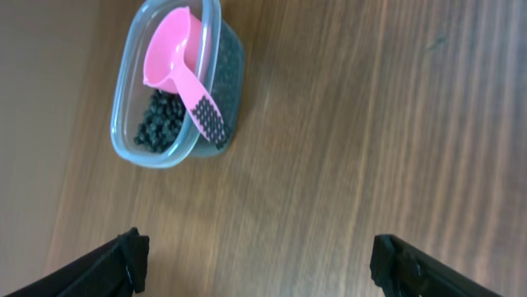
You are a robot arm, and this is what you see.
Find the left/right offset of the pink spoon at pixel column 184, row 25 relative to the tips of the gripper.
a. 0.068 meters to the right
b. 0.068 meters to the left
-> b
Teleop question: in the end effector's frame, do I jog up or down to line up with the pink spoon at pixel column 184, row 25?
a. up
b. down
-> a
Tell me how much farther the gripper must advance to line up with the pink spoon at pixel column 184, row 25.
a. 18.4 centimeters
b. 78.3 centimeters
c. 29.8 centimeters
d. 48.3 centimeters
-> a
